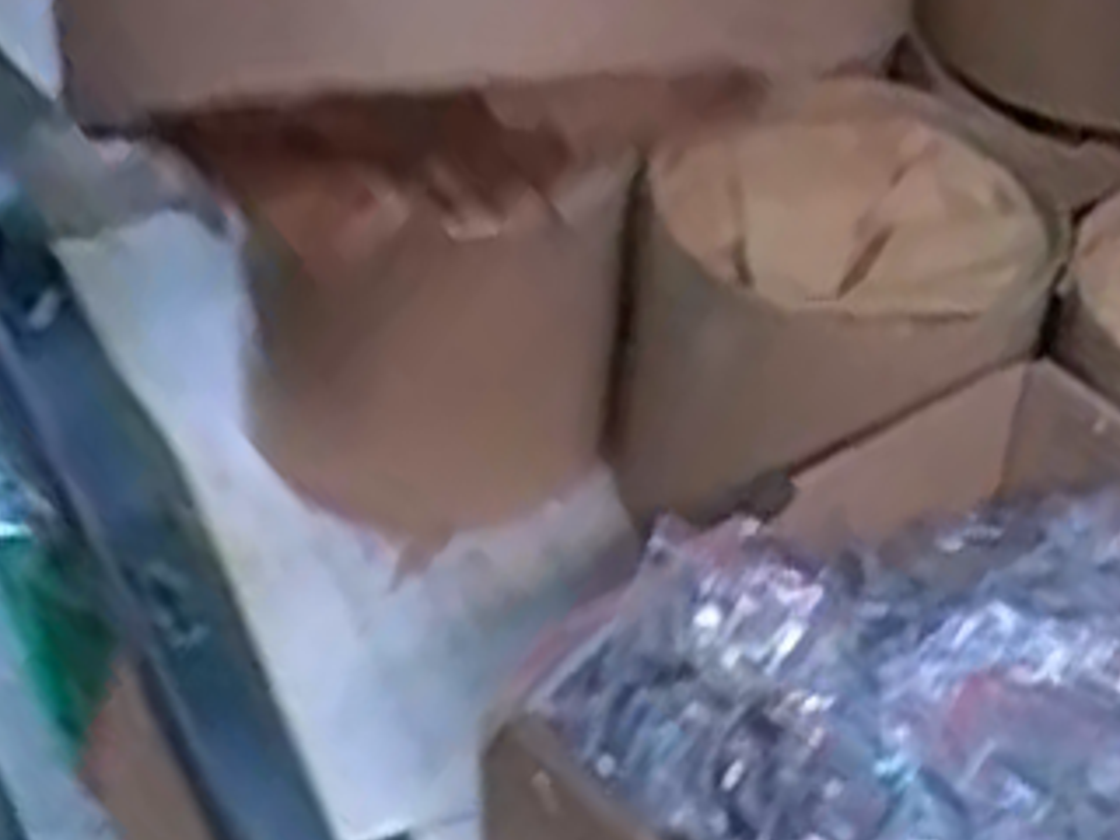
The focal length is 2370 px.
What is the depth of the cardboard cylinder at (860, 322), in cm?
72.4
